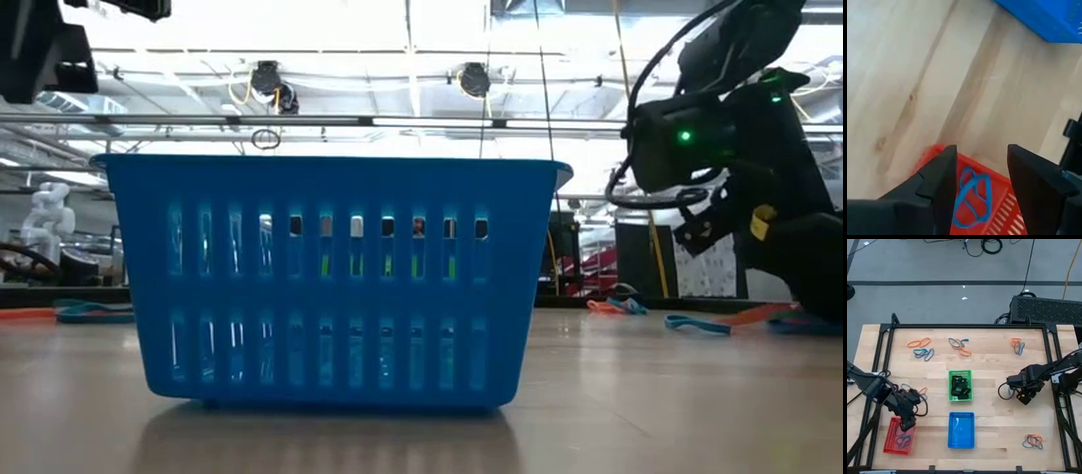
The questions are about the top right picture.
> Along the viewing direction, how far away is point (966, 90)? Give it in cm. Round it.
Roughly 24 cm from the viewpoint.
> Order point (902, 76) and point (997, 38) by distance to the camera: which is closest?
Point (902, 76) is nearer.
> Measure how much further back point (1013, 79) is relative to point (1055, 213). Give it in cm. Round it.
20 cm.
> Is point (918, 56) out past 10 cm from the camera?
Yes.
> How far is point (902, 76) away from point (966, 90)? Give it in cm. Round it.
Just about 7 cm.
